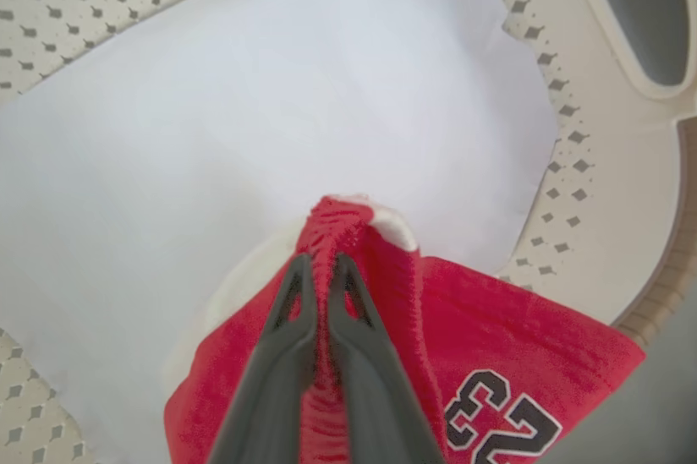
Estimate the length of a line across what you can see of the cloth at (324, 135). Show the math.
Physical size ~ 27.4 cm
Endpoints: (19, 342), (506, 13)
Size in pixels = sqrt((506 - 19)**2 + (342 - 13)**2) = 588 px
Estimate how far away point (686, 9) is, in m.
0.126
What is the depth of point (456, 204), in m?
0.229
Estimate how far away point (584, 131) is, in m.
0.178
